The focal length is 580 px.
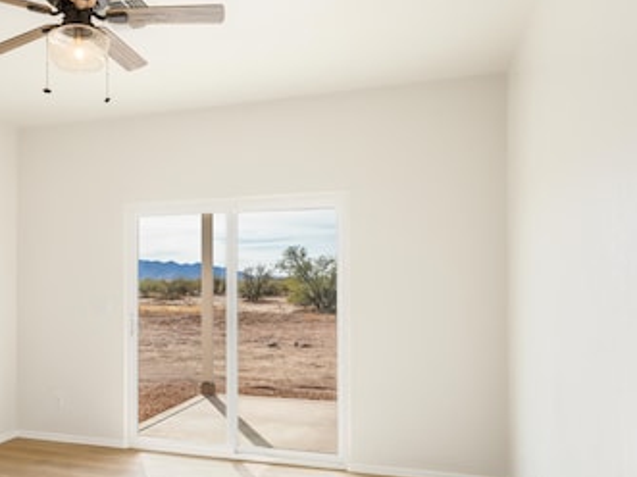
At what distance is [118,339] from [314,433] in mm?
1805

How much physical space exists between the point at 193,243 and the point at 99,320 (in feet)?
3.51

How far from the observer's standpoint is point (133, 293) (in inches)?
186

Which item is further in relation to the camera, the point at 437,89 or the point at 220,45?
the point at 437,89

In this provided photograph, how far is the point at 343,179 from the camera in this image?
14.6 ft

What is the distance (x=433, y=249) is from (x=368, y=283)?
0.51 metres

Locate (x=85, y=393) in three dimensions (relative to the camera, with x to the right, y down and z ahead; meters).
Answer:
(-2.01, 1.34, 4.63)

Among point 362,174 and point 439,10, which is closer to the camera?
point 439,10

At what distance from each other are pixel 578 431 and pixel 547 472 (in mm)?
644

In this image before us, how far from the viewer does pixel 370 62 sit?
3.97m

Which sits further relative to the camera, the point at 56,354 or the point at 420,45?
the point at 56,354

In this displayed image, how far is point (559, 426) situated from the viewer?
255 cm

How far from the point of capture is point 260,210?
182 inches

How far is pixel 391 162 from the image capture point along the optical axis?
4.41m

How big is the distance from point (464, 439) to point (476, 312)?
2.92ft

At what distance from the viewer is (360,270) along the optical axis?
4364 mm

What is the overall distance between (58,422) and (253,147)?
292cm

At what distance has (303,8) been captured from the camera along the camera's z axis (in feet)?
10.4

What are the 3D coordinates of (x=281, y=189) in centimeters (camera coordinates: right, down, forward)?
(-31, -37, 452)

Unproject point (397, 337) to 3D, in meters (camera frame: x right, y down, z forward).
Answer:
(0.54, 0.73, 4.29)

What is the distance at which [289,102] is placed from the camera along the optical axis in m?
4.57
